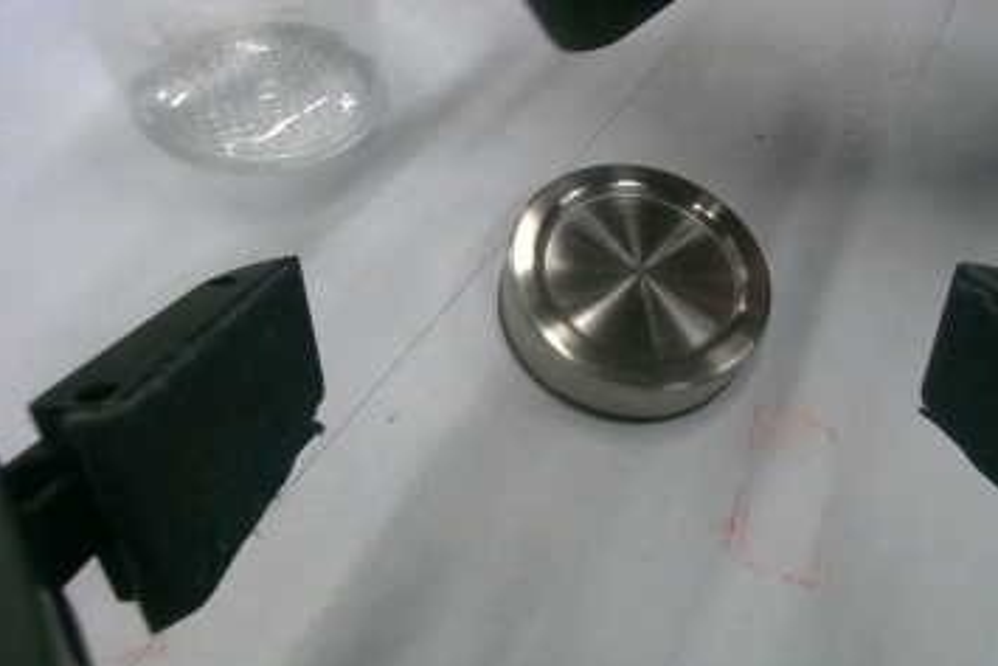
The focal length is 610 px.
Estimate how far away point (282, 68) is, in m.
0.197
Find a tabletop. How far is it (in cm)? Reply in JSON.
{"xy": [411, 563], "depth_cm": 13.3}
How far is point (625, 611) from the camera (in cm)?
13.6
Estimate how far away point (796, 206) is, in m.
0.209
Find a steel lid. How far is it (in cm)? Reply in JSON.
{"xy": [633, 290], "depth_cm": 15.8}
